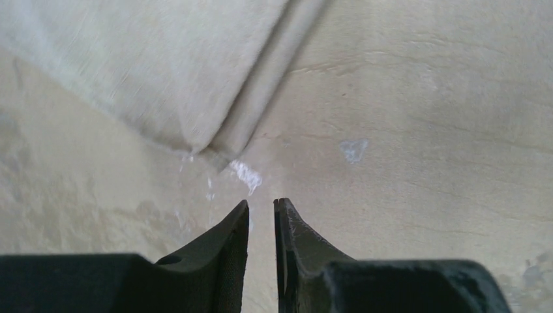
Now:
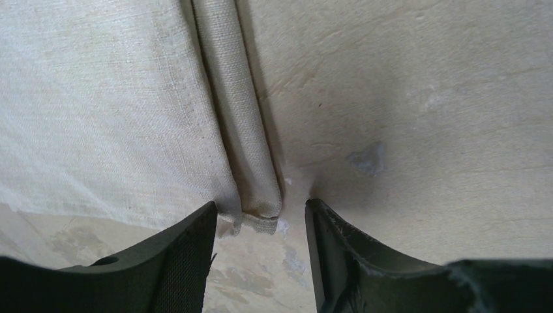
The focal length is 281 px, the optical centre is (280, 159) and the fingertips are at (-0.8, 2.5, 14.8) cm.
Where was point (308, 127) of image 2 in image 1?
[326, 106]
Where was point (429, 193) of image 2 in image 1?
[379, 190]
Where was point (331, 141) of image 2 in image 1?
[336, 124]
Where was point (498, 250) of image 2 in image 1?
[400, 247]
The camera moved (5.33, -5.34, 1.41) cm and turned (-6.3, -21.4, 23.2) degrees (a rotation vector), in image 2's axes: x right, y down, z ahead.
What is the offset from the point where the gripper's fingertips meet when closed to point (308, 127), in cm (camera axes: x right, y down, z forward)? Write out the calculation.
In image 1: (326, 106)
Lens distortion: small
With the camera's turn undone = (326, 106) rotated by (6.3, 21.4, -23.2) degrees = (409, 25)
Shift in y = 25 - 127 = -102 px
Pixels from centre = 25 - 159 = -134 px
Depth = (focal length * move down - pixels from centre * move ahead) / shift = (281 * (-5.34) - (-134) * 1.41) / (-102) = (-1500.54 - (-188.94)) / (-102) = -1311.6 / (-102) = 12.9 cm
Right of the camera = (x - centre x) * depth / focal length = (308 - 280) * 12.9 / 281 = 1.3 cm
Down from the camera = (y - centre y) * depth / focal length = (127 - 159) * 12.9 / 281 = -1.5 cm
From the fingertips = (right, down, depth) - fingertips = (1.3, -1.5, 12.9) - (-0.8, 2.5, 14.8) = (2.1, -4.0, -1.9) cm
Between the fingers? no
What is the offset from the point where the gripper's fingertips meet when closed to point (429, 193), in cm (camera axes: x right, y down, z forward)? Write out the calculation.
In image 1: (379, 190)
Lens distortion: small
With the camera's turn undone = (379, 190) rotated by (6.3, 21.4, -23.2) degrees = (519, 87)
Shift in y = 87 - 193 = -106 px
Pixels from centre = 87 - 159 = -72 px
Depth = (focal length * move down - pixels from centre * move ahead) / shift = (281 * (-5.34) - (-72) * 1.41) / (-106) = (-1500.54 - (-101.52)) / (-106) = -1399.02 / (-106) = 13.2 cm
Right of the camera = (x - centre x) * depth / focal length = (429 - 280) * 13.2 / 281 = 7.0 cm
Down from the camera = (y - centre y) * depth / focal length = (193 - 159) * 13.2 / 281 = 1.6 cm
From the fingertips = (right, down, depth) - fingertips = (7.0, 1.6, 13.2) - (-0.8, 2.5, 14.8) = (7.8, -0.9, -1.6) cm
Between the fingers? no
